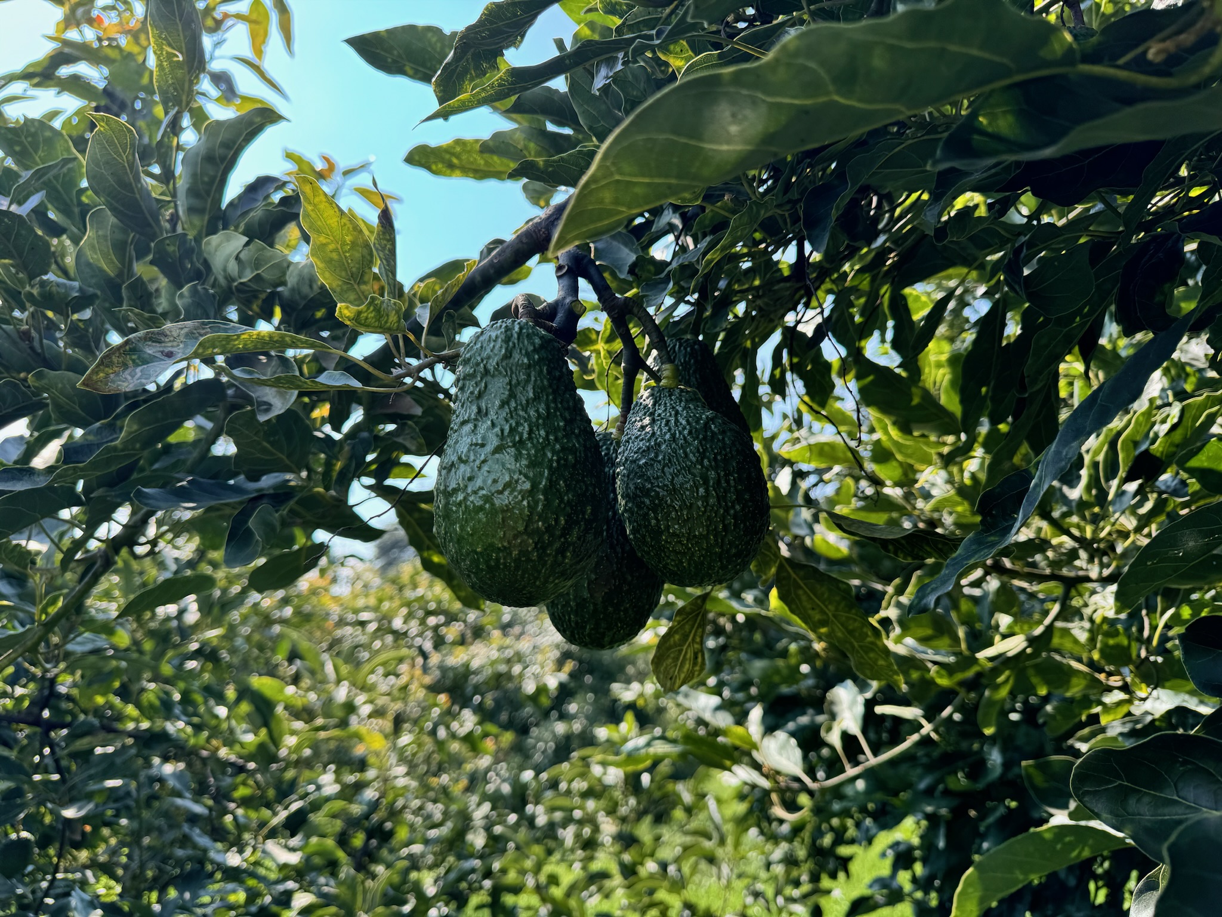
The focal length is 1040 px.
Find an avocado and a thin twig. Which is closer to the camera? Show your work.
Avocado: at (520, 471), depth ≈ 38.5 cm
Thin twig: at (885, 754), depth ≈ 65.3 cm
Comparison: 38.5 < 65.3
Closer to the camera: avocado
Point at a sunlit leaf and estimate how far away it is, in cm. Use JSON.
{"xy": [336, 245], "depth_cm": 37.9}
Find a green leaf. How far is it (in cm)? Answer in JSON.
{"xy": [1051, 464], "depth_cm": 32.0}
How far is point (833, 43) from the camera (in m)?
0.223
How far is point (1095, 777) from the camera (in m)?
0.320
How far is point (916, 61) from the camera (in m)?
0.227
